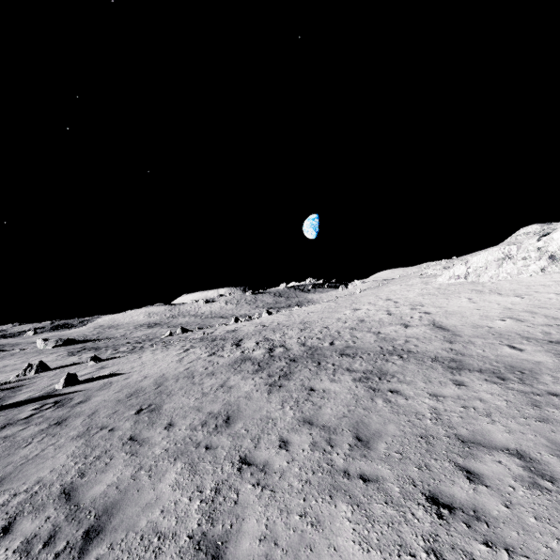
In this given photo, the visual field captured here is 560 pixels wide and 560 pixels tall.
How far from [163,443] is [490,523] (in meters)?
7.71

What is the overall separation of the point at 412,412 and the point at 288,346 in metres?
10.8

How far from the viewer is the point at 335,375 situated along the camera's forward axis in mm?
11858

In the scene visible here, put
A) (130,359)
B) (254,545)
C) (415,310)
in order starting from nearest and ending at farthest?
(254,545) < (415,310) < (130,359)

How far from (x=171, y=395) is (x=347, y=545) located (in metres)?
9.73

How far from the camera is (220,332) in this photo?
35765 mm

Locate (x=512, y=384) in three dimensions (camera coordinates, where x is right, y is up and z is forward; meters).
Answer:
(6.79, -3.08, 8.65)

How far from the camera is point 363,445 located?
7152 mm

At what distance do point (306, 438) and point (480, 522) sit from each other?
12.9ft

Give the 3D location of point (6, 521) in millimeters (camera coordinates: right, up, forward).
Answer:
(-5621, -4988, 6360)

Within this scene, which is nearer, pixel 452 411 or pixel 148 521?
pixel 148 521

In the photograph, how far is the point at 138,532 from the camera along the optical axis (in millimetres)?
5634

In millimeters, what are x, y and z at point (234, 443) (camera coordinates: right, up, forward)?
(-1197, -4335, 8030)

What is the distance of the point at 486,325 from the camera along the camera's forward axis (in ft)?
46.7

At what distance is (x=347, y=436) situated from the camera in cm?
762

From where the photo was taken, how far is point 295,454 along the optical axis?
7.20 m

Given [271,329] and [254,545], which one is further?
[271,329]

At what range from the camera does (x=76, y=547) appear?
5483 mm

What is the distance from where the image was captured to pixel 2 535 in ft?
19.5

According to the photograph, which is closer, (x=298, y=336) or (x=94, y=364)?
(x=298, y=336)

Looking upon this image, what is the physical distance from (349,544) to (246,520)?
1863 mm

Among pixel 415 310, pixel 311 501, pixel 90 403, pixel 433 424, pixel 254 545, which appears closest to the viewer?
pixel 254 545

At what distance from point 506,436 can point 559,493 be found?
1621mm
